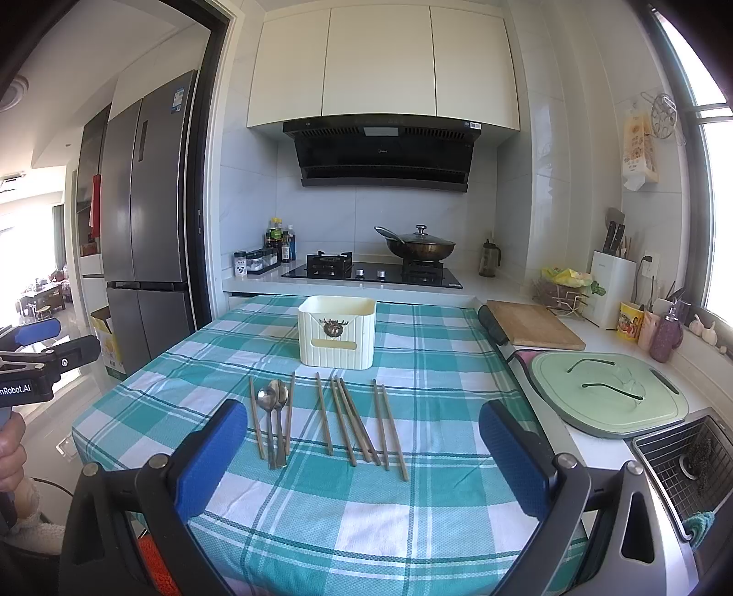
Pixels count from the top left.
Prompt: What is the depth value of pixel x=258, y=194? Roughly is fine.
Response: 1308mm

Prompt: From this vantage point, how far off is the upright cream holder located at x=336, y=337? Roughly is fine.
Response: 576mm

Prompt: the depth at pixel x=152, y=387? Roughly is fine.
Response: 458mm

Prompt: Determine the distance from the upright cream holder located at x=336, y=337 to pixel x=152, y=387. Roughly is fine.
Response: 419mm

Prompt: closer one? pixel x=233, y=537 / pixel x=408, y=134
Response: pixel x=233, y=537

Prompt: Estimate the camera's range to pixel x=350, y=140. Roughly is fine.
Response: 1176mm

